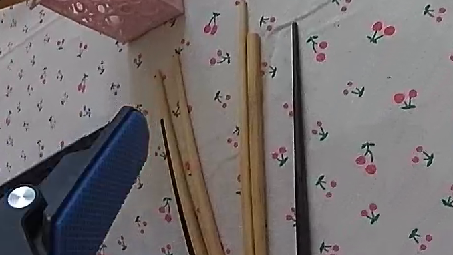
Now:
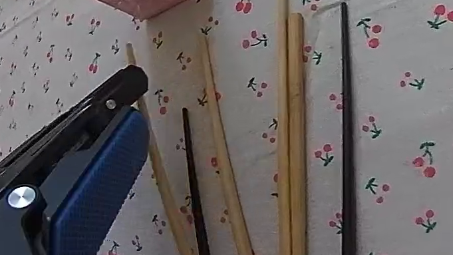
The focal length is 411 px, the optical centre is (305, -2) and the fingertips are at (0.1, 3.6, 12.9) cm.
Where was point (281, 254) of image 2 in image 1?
[245, 246]
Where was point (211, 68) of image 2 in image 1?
[183, 84]
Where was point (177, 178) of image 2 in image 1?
[156, 181]
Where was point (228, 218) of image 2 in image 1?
[200, 215]
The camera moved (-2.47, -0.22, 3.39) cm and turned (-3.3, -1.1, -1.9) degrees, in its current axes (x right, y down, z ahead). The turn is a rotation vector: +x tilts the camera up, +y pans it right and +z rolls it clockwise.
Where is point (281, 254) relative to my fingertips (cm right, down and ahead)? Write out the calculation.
Match in image 1: (245, 246)
Lens distortion: large, but it has little effect on this depth
Corrected for the turn = (245, 246) rotated by (3.3, 1.1, 1.9) degrees = (247, 212)
Disparity in y = 212 - 254 = -42 px
Pixels from centre = 212 - (-2) = 214 px
Depth = (focal length * move down - pixels from centre * move ahead) / disparity = (411 * (-0.22) - 214 * 3.39) / (-42) = (-90.42 - 725.46) / (-42) = -815.88 / (-42) = 19.4 cm
Right of the camera ~ -1.3 cm
Down from the camera ~ 14.0 cm
Offset = (right, down, depth) - fingertips = (-1.3, 14.0, 19.4) - (0.1, 3.6, 12.9) = (-1.4, 10.4, 6.5) cm
Would the fingertips close on that exact spot? no
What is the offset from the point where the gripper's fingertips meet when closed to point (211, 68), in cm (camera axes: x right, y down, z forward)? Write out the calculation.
Match in image 1: (183, 84)
Lens distortion: too large to triangulate
Depth by eye ~ 26.2 cm
Right of the camera ~ -6.2 cm
Down from the camera ~ 4.6 cm
Offset = (right, down, depth) - fingertips = (-6.2, 4.6, 26.2) - (0.1, 3.6, 12.9) = (-6.3, 1.0, 13.3) cm
Would the fingertips close on that exact spot? no
